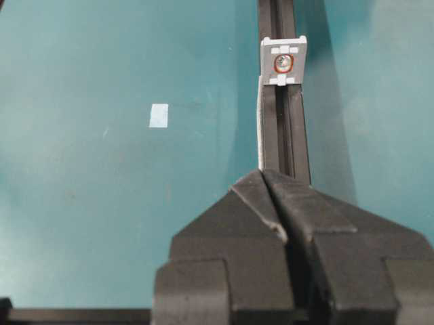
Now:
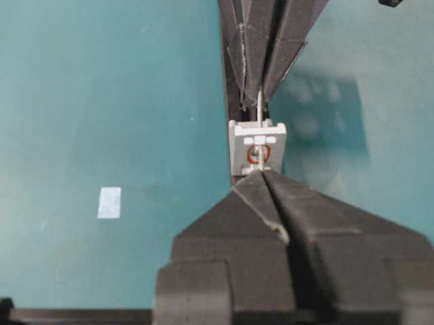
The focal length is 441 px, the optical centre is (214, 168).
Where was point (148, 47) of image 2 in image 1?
out of view
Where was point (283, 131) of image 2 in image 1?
[304, 41]
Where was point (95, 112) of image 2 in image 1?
[147, 42]
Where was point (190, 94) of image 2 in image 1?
[231, 27]
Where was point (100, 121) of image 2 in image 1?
[151, 50]
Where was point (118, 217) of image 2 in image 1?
[166, 126]
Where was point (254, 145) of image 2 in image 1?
[280, 55]
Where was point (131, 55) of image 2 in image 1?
out of view
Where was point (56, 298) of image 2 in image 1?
[116, 187]
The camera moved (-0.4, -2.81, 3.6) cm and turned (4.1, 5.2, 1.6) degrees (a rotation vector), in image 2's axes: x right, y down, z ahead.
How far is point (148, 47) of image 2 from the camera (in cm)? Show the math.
In image 1: out of view, so can't triangulate
Depth ≈ 28.7 cm
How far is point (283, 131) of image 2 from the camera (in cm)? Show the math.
In image 1: (304, 41)
Lens distortion: small
Without the rotation = (304, 41) rotated by (-4.1, -5.2, -1.6) degrees = (259, 74)
Parallax in y = 74 - 131 = -57 px
Pixels from centre = 74 - 168 = -94 px
Depth = (focal length · move down - pixels from centre · move ahead) / parallax = (441 · (-2.81) - (-94) · 3.6) / (-57) = (-1239.21 - (-338.4)) / (-57) = -900.81 / (-57) = 15.8 cm
